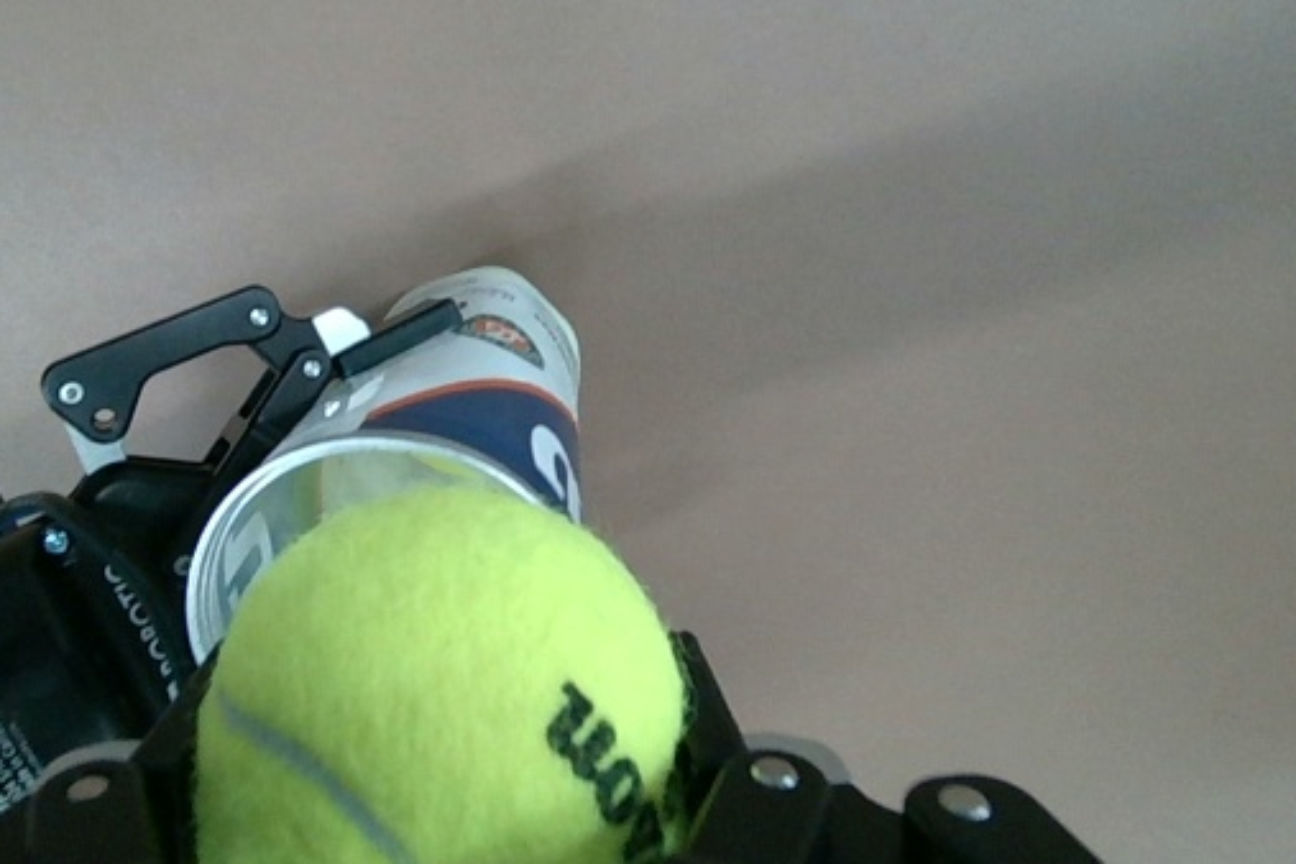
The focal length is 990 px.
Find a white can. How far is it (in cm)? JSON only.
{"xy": [474, 410], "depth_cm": 21.1}
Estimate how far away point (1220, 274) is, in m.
0.360
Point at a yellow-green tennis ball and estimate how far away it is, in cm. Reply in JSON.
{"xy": [440, 719], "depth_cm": 11.0}
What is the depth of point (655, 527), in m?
0.409
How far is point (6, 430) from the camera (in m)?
0.427
